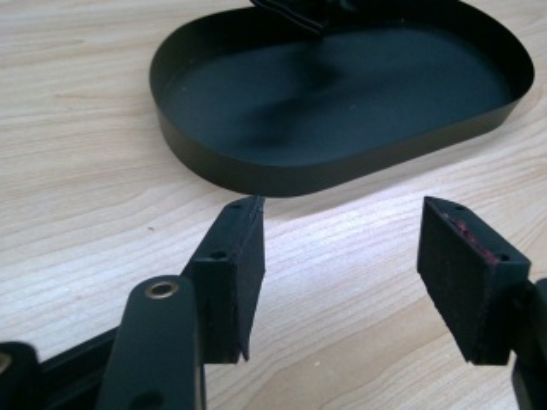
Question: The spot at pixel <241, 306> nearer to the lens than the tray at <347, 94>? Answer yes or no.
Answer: yes

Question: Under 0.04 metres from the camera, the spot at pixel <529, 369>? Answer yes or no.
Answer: no

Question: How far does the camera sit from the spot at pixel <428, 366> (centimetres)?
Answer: 17.5 centimetres

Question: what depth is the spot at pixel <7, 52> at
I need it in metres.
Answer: 0.277 metres

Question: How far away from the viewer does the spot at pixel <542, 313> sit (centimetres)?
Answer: 6.0 centimetres

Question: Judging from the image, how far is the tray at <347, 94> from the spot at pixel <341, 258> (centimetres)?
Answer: 13.7 centimetres

